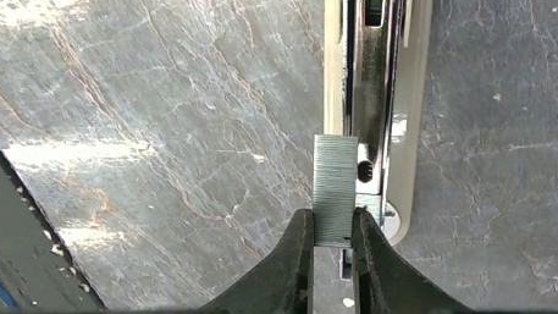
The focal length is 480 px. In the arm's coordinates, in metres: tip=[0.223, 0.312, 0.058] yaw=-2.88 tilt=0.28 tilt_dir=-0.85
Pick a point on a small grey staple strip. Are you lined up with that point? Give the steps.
Small grey staple strip: pixel (333, 152)
Going straight down, the gripper lands at: (333, 218)
Gap right in the image ≈ 0.001 m
Gap up in the image ≈ 0.026 m
Image right, in the arm's axes = (cos(yaw), sin(yaw)) = (cos(-2.88), sin(-2.88)) = (-0.966, -0.259)
Image up, in the arm's axes = (-sin(yaw), cos(yaw)) = (0.259, -0.966)
Move = gap right * image right + gap up * image up = 0.001 * (-0.966, -0.259) + 0.026 * (0.259, -0.966) = (0.006, -0.025) m
Target = tip + move = (0.223, 0.312) + (0.006, -0.025) = (0.229, 0.287) m
Distance to move = sqrt(0.006^2 + (-0.025)^2) = 0.026 m
Lined up (within 0.02 m)? 0.026 >= 0.02, so no
